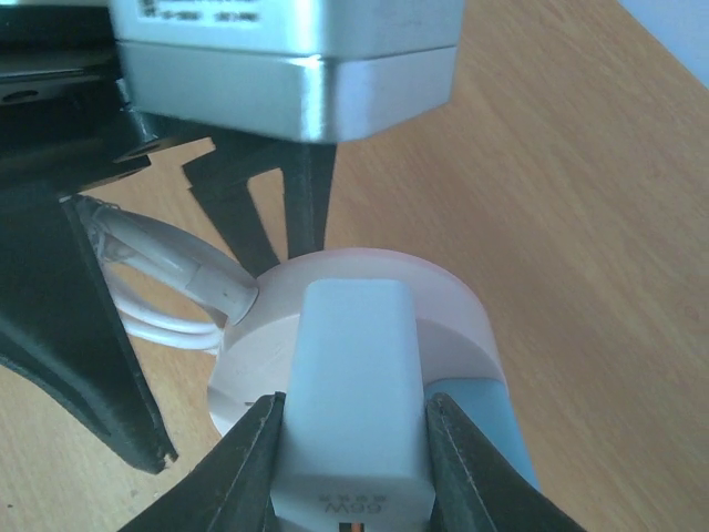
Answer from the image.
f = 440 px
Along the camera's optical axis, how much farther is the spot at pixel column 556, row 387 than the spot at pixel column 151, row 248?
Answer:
It's 8 inches farther away.
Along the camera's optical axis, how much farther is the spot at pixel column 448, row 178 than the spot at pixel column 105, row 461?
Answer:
It's 3 inches farther away.
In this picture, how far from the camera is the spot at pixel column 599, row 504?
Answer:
12 inches from the camera.
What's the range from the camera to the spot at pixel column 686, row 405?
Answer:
Maybe 13 inches.
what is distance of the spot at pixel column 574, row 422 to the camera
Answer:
It's roughly 12 inches from the lens.
